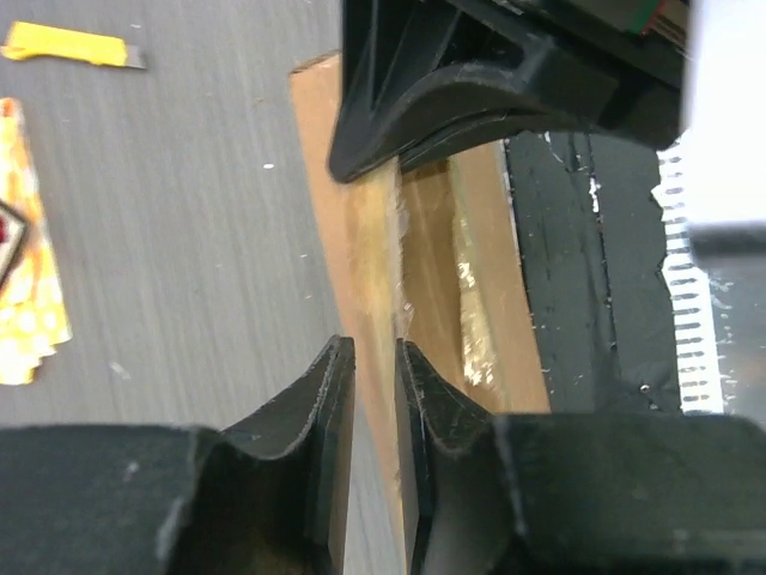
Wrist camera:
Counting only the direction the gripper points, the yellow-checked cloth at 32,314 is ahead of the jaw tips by 18.5 cm.
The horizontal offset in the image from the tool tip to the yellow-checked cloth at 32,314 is 32.8 cm left.
